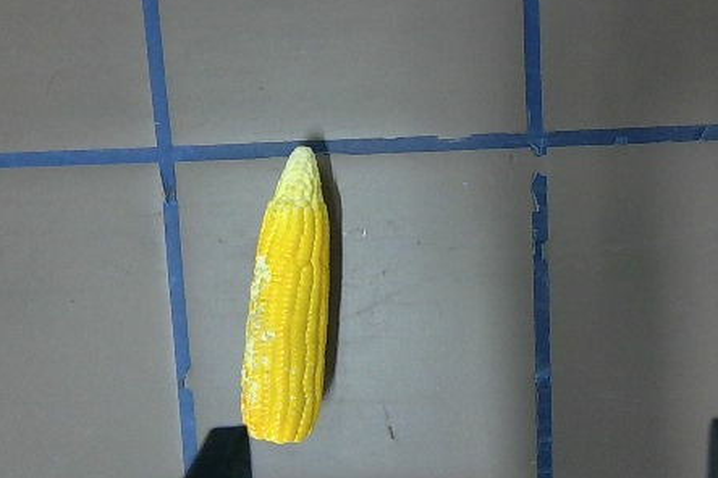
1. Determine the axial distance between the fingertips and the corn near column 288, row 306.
283 mm
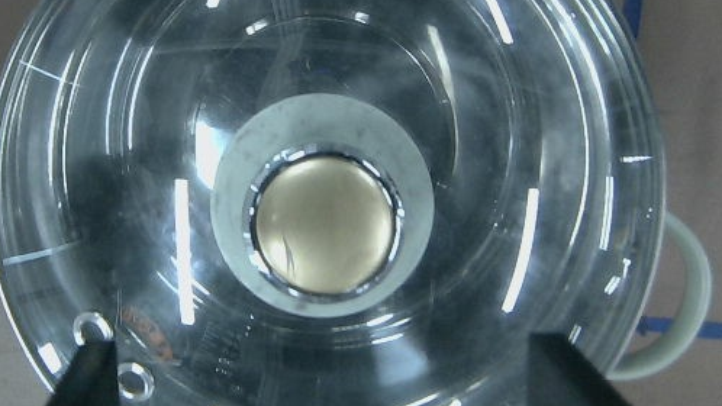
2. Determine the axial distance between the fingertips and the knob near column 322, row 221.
27 mm
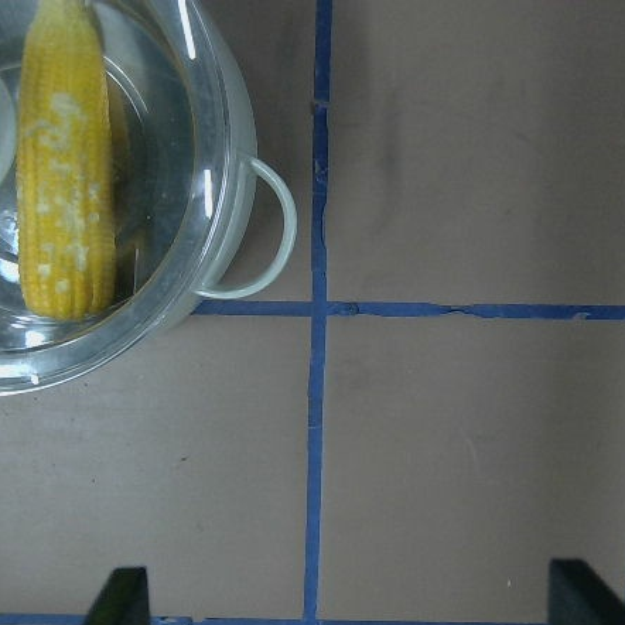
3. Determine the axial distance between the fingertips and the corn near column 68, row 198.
197 mm
